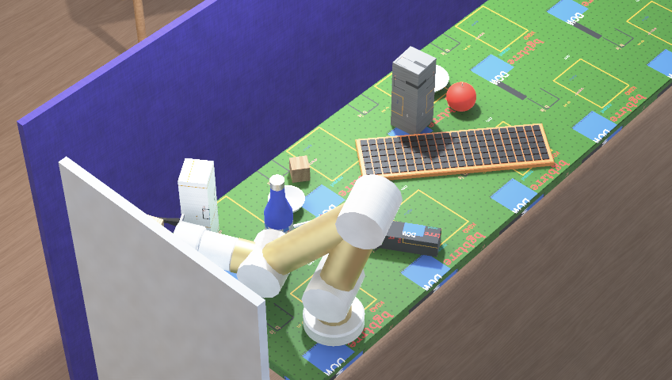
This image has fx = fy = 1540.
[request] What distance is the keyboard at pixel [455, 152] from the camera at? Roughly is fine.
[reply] 347 cm.
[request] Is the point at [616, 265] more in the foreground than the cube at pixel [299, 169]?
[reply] No.
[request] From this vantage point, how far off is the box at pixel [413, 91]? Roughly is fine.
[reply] 343 cm.
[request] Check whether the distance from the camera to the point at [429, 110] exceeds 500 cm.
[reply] No.
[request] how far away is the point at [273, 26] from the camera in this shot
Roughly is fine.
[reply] 379 cm.
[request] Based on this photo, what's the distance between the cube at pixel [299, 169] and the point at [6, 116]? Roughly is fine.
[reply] 160 cm.
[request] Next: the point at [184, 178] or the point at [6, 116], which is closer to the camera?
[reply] The point at [184, 178].
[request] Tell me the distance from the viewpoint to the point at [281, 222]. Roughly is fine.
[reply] 315 cm.
